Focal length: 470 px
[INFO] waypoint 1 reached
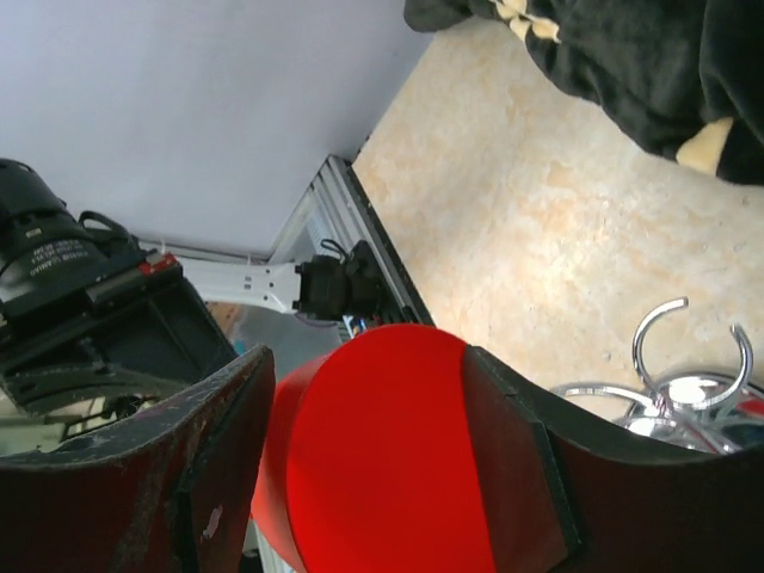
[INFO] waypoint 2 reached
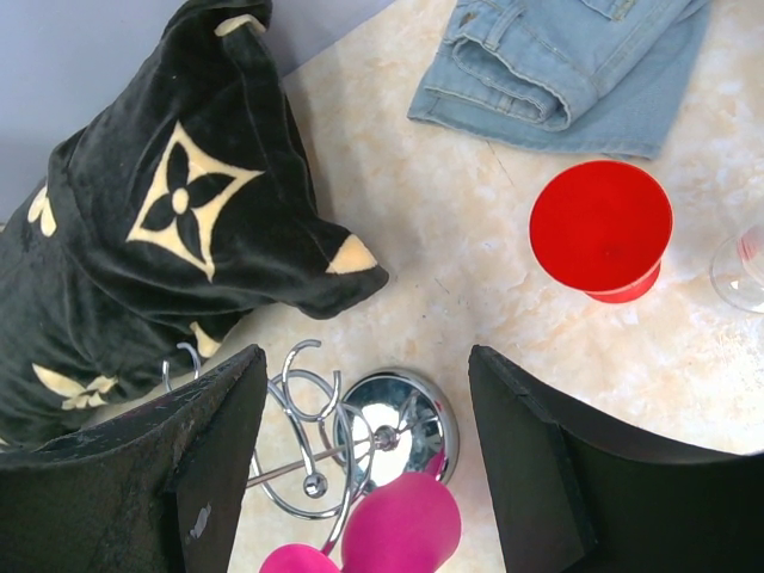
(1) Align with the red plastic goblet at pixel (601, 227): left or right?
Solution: It's right for the red plastic goblet at pixel (601, 227).
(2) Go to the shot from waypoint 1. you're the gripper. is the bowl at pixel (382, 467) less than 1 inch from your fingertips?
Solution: No.
